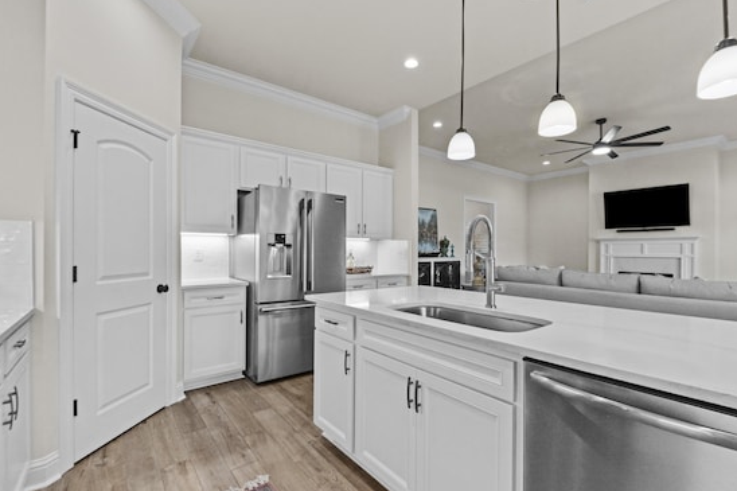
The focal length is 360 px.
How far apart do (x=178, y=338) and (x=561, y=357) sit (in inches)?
111

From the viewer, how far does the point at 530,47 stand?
3.10 metres

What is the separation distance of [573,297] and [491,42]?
248 centimetres

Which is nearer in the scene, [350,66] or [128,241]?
[128,241]

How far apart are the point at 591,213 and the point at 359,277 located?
567 centimetres

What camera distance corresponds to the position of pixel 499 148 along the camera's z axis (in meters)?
6.54

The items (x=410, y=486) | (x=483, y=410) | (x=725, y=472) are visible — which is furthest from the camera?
(x=410, y=486)

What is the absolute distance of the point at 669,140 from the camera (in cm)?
606

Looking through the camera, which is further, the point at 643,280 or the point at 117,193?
the point at 643,280

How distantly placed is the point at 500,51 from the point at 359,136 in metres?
2.07

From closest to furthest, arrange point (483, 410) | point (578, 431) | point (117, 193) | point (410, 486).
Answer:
point (578, 431) < point (483, 410) < point (410, 486) < point (117, 193)

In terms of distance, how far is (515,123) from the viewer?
17.2ft

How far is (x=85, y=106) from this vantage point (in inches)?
80.6

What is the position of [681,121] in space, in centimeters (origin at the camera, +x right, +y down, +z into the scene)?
(459, -182, 518)

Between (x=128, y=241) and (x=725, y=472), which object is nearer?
(x=725, y=472)

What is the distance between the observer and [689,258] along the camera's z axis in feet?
20.0

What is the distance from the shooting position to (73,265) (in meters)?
2.00

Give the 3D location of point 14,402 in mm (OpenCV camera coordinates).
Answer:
(-1532, 679, 1546)

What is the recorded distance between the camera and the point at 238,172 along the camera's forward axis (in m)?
3.40

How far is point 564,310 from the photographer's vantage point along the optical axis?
1768mm

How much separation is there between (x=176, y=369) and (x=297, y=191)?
71.1 inches

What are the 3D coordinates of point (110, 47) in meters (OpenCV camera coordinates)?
(-1.63, -1.25, 2.23)

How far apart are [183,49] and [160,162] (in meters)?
1.18
